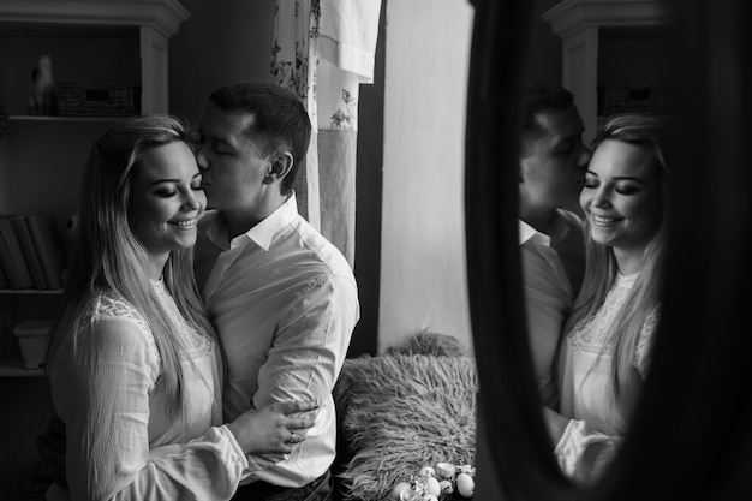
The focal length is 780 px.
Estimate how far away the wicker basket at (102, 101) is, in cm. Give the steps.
Opposite edges: (55, 98), (140, 99)
Real span ≈ 24.3 cm
Apparent span = √((140 − 55)² + (99 − 98)²) = 85 px
Depth = focal length × real span / apparent span = 780 × 24.3 / 85 = 223.0 cm
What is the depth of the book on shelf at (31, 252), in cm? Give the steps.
Opposite edges: (17, 215), (41, 289)
Real span ≈ 22.3 cm
Apparent span = √((41 − 17)² + (289 − 215)²) = 78 px
Depth = focal length × real span / apparent span = 780 × 22.3 / 78 = 223.0 cm
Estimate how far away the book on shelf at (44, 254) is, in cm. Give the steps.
Opposite edges: (37, 214), (60, 288)
Real span ≈ 22.4 cm
Apparent span = √((60 − 37)² + (288 − 214)²) = 77 px
Depth = focal length × real span / apparent span = 780 × 22.4 / 77 = 226.9 cm
